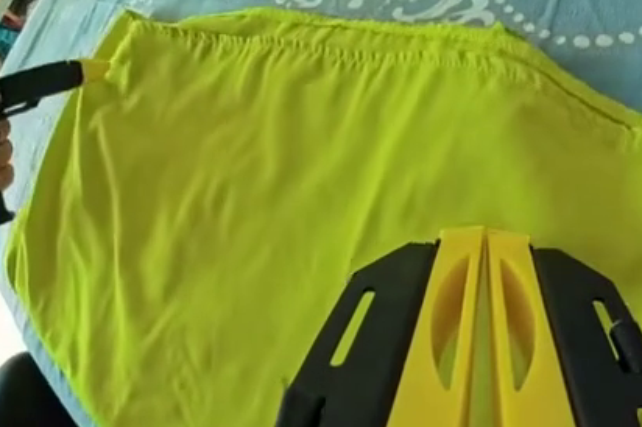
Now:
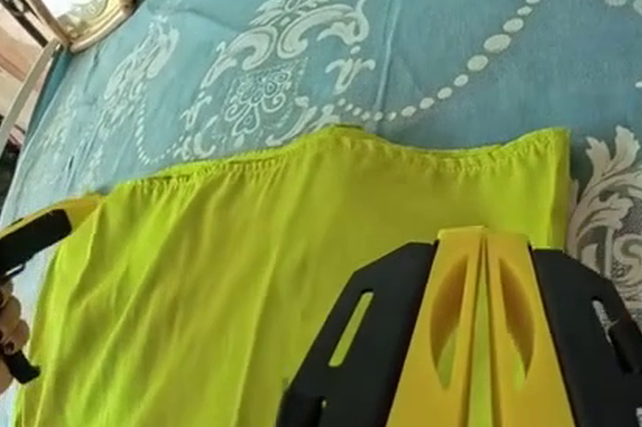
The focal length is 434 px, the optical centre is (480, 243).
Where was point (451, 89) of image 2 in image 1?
[634, 36]
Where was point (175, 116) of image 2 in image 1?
out of view
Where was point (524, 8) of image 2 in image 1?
out of view
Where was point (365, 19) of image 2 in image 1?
out of view
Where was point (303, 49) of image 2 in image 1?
out of view
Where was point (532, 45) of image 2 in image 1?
out of view
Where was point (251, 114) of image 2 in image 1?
out of view
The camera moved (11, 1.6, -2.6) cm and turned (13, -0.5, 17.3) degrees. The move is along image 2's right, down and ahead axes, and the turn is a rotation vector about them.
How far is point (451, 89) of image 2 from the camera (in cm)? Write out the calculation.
Same point in image 1: (634, 36)
Lens distortion: too large to triangulate
Depth by eye ≈ 37.4 cm
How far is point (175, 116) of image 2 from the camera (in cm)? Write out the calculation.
Same point in image 1: out of view, so can't triangulate
Depth by eye ≈ 55.4 cm
